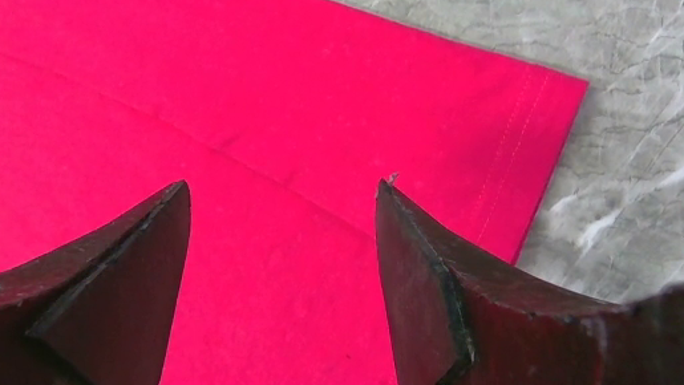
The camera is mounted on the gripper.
Quick one: lateral offset from the jaws to the cloth located at x=63, y=68? Report lengths in inches. A rough figure will do.
left by 6
Compute the distance along the gripper's forward axis from the finger tips to the cloth located at x=63, y=68. Report lengths in inches. A rough figure will do. Digits only.
6
